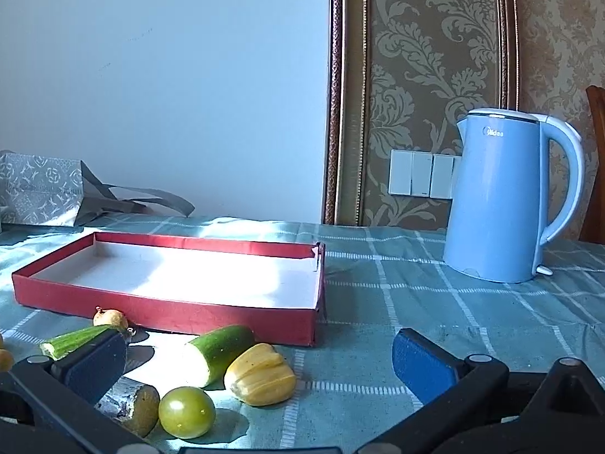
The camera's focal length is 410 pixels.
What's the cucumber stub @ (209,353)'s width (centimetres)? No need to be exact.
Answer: 3 centimetres.
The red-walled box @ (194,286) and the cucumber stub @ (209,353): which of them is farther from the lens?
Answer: The red-walled box.
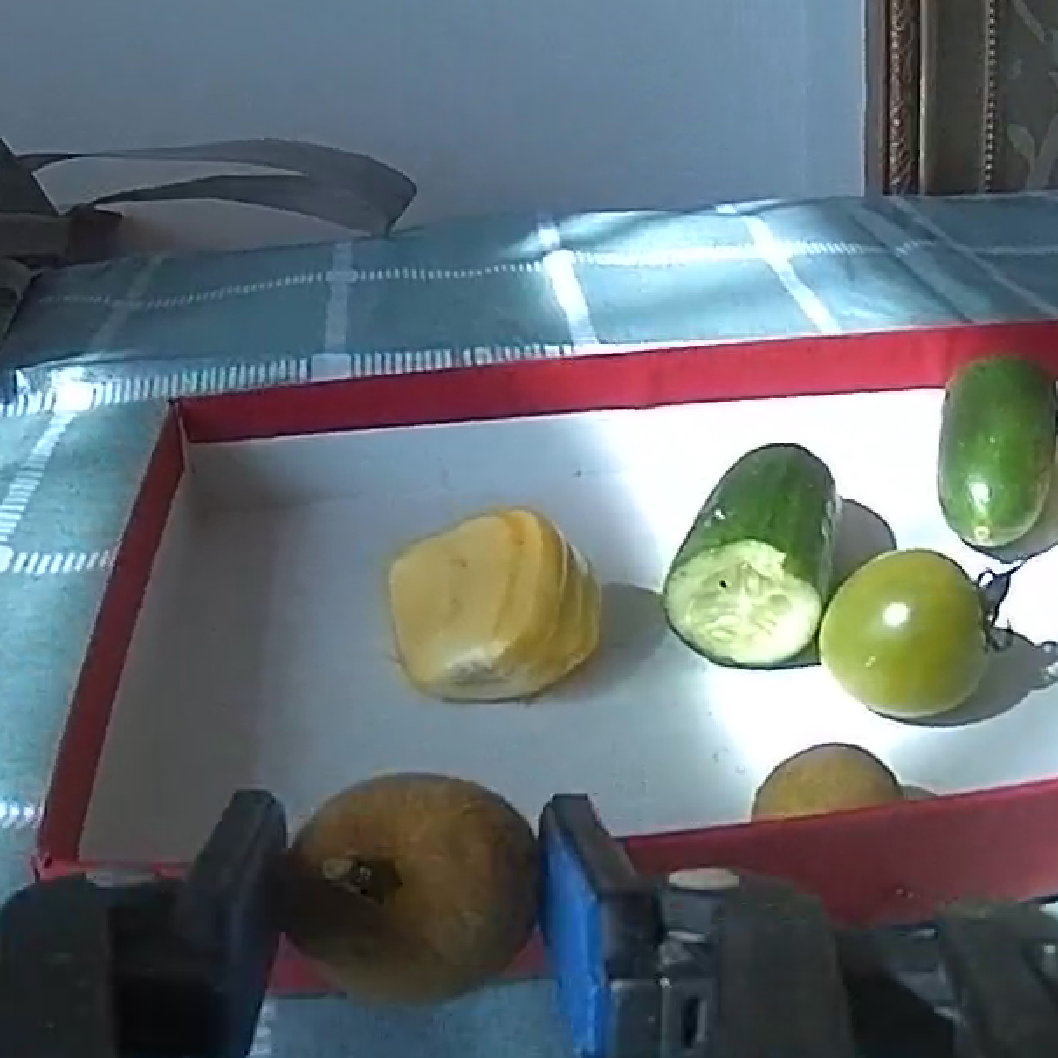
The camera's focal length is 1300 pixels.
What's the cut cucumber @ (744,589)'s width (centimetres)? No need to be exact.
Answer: 3 centimetres.
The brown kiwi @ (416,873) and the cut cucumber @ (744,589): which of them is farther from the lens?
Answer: The cut cucumber.
